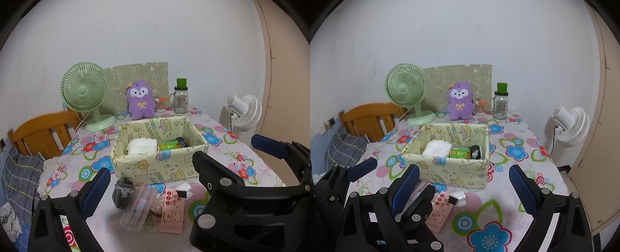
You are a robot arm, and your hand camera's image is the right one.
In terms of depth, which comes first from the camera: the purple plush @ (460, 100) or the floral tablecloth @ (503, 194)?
the floral tablecloth
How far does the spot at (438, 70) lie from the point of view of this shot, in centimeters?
61.1 cm
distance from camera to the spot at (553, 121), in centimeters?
71.2 cm
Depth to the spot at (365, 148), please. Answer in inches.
28.1 in
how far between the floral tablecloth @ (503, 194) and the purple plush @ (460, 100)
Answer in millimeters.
467 mm
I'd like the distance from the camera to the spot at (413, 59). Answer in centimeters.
57.2 cm
